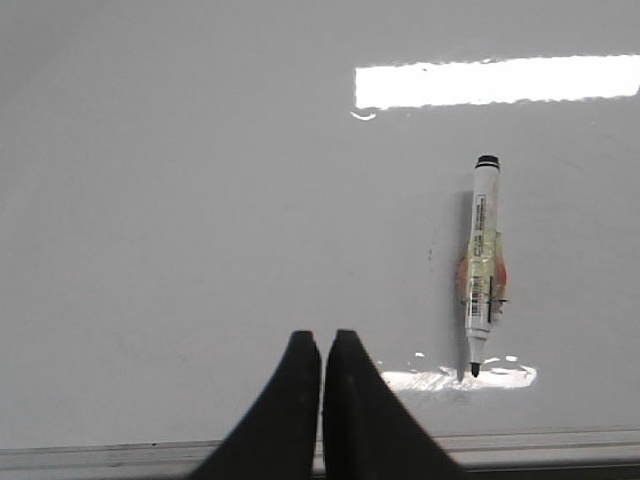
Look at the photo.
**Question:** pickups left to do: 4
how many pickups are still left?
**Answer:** 4 pickups

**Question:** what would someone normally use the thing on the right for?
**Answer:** it's normally used for writing or drawing.

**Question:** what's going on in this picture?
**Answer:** a dark gripper is in front of a pale, shiny board that has a white marker with a black tip stuck on it.

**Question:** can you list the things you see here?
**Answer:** a marker, a whiteboard and the dark fingers of a gripper.

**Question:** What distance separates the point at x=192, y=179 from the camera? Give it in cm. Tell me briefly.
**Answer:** Close to 37.9cm.

